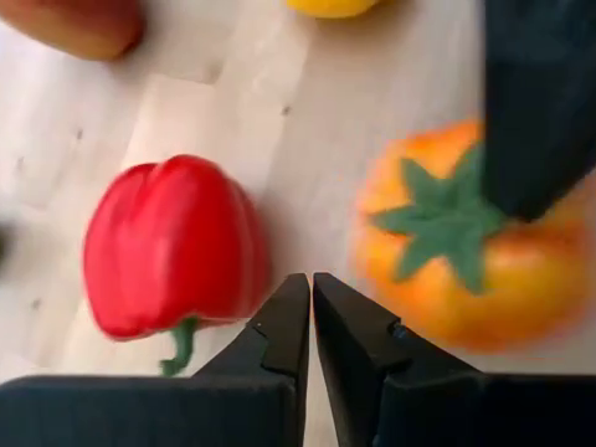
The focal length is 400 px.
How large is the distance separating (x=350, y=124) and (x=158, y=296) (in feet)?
0.411

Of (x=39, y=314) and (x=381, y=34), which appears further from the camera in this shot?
(x=39, y=314)

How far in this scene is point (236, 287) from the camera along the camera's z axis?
6.48 inches

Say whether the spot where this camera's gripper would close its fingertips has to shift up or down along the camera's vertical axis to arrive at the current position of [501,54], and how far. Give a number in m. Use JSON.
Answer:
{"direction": "up", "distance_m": 0.059}

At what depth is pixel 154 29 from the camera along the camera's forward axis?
0.798 ft

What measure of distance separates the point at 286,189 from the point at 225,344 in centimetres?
8.9

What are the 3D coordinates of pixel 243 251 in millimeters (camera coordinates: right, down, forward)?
(-23, 12, 168)

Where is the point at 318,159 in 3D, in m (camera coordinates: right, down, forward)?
(0.010, -0.033, 0.209)

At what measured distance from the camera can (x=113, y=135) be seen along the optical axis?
24.3 cm

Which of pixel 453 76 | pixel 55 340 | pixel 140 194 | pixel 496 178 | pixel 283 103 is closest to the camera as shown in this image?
pixel 496 178

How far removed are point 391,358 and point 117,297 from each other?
12.2cm

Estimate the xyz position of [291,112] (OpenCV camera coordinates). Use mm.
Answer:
(-4, -59, 215)

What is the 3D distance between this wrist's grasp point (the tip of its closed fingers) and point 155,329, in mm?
75

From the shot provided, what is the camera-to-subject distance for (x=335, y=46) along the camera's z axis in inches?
8.36

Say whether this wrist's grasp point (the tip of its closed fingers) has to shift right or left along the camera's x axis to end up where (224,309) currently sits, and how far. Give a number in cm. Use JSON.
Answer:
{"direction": "left", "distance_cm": 3.3}

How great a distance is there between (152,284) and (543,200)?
125 mm

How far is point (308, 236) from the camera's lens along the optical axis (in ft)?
0.675

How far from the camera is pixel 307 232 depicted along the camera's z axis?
20.6cm

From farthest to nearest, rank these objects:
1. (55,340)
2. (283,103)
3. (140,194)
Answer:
1. (55,340)
2. (283,103)
3. (140,194)

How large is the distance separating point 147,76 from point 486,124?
20.7 centimetres

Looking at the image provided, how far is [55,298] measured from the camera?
0.242 meters

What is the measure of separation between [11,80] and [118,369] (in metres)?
0.216

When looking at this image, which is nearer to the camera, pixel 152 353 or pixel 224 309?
pixel 224 309

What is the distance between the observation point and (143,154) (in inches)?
9.30

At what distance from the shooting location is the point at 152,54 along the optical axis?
24.2 centimetres

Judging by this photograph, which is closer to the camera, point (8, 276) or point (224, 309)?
point (224, 309)

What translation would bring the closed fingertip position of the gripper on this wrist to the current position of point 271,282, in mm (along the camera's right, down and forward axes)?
(-17, 10, 99)
